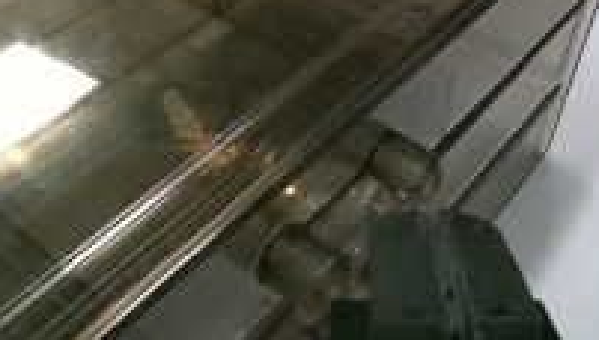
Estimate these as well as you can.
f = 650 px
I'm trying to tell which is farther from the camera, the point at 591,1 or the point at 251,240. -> the point at 591,1
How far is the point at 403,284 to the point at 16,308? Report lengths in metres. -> approx. 0.05 m
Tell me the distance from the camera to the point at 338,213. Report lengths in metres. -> approx. 0.09 m
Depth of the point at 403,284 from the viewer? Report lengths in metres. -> approx. 0.08 m
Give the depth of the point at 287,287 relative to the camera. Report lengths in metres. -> approx. 0.08 m
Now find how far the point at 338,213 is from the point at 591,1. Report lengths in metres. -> approx. 0.12 m
